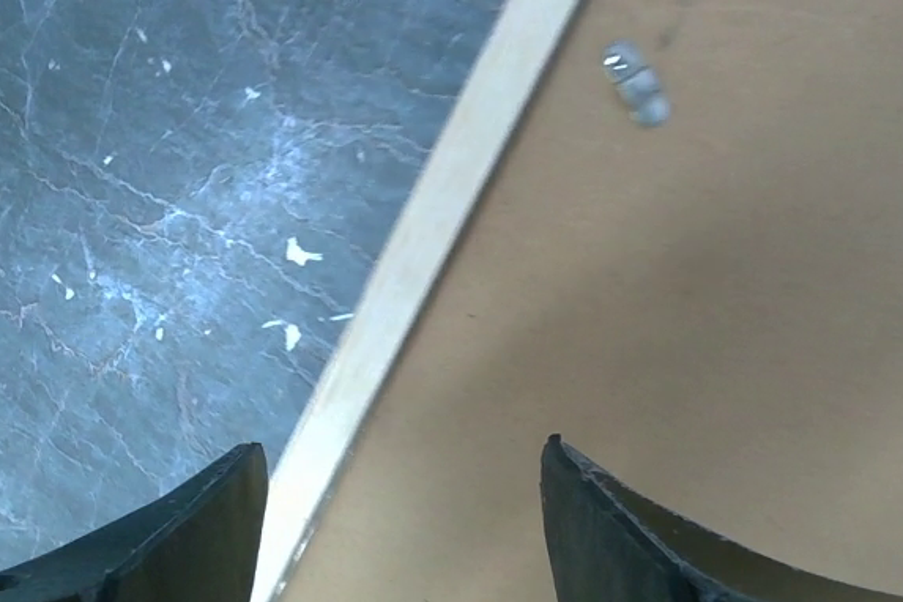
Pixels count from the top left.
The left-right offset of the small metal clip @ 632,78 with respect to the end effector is 6 centimeters to the right.
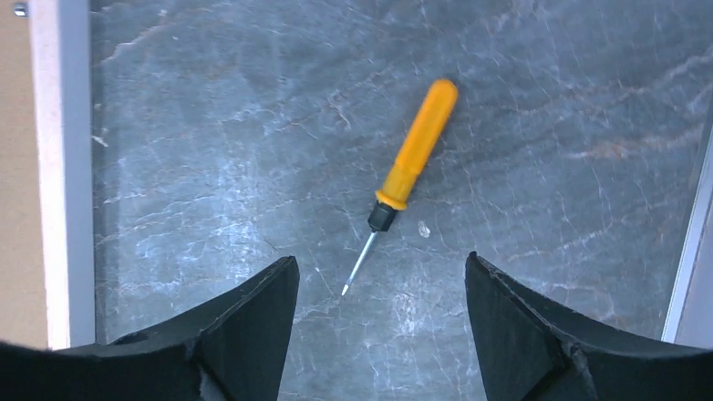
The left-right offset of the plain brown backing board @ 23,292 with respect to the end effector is 24 centimeters to the left.
